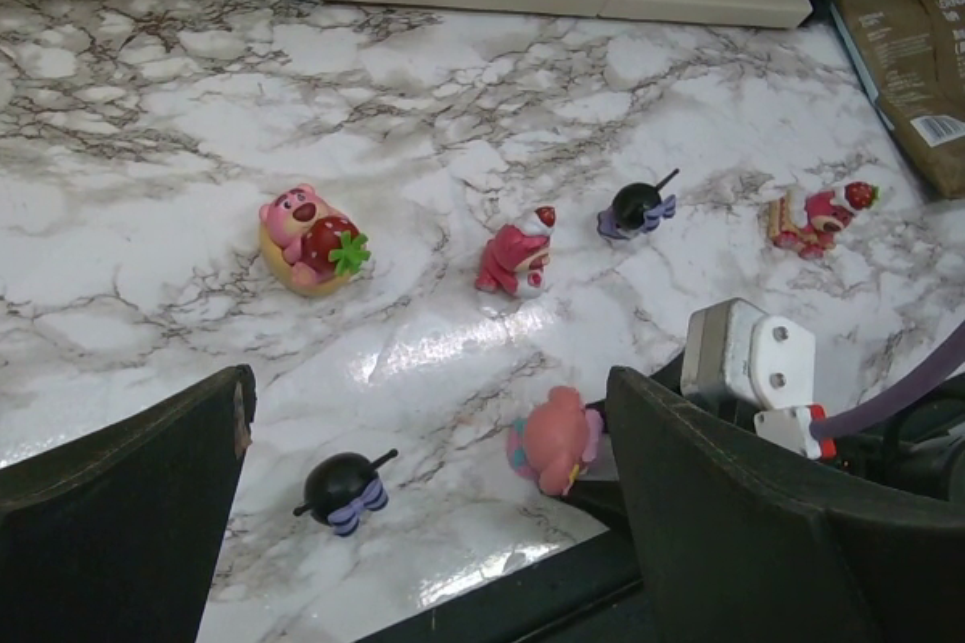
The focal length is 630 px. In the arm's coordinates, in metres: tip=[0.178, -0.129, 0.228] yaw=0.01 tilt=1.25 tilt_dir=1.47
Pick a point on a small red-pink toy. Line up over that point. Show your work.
Small red-pink toy: at (517, 256)
Going straight down, the gripper lands at: (327, 462)
Error right in the picture ≈ 0.102 m
Error up in the picture ≈ 0.123 m
Picture right, in the arm's axes = (cos(yaw), sin(yaw)) = (cos(0.01), sin(0.01)) = (1.000, 0.010)
Picture up, in the arm's axes = (-sin(yaw), cos(yaw)) = (-0.010, 1.000)
Move = error right * picture right + error up * picture up = 0.102 * (1.000, 0.010) + 0.123 * (-0.010, 1.000) = (0.101, 0.124) m
New position = tip + move = (0.178, -0.129) + (0.101, 0.124) = (0.279, -0.005) m
Distance to move = sqrt(0.101^2 + 0.124^2) = 0.160 m
Lined up before moving (within 0.02 m)? 0.160 >= 0.02, so no
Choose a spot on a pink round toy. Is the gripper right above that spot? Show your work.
Pink round toy: at (552, 444)
Going straight down, the gripper lands at: (327, 462)
Error right in the picture ≈ 0.122 m
Error up in the picture ≈ 0.015 m
Picture right, in the arm's axes = (cos(yaw), sin(yaw)) = (cos(0.01), sin(0.01)) = (1.000, 0.010)
Picture up, in the arm's axes = (-sin(yaw), cos(yaw)) = (-0.010, 1.000)
Move = error right * picture right + error up * picture up = 0.122 * (1.000, 0.010) + 0.015 * (-0.010, 1.000) = (0.122, 0.016) m
New position = tip + move = (0.178, -0.129) + (0.122, 0.016) = (0.300, -0.113) m
Distance to move = sqrt(0.122^2 + 0.016^2) = 0.123 m
Lined up (within 0.02 m)? 0.123 >= 0.02, so no
